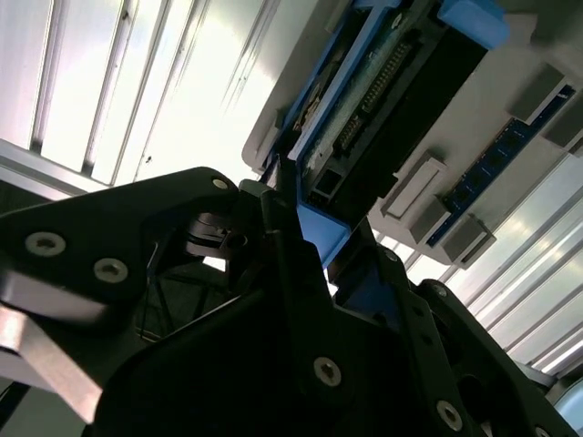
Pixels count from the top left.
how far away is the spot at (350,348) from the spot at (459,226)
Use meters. About 0.250 metres
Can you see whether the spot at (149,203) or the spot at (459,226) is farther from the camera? The spot at (459,226)
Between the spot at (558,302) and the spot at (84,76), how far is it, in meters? About 0.453 metres
